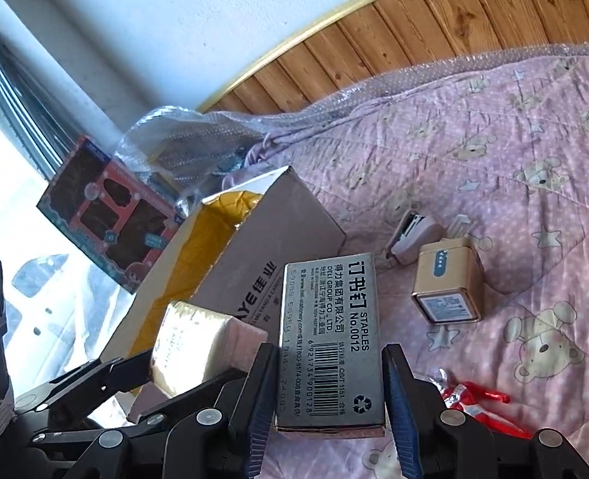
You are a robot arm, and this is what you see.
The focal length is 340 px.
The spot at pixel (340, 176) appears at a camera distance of 22.1 in.
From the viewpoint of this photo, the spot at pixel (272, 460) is 10.3 in away.
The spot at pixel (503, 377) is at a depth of 7.4 in.
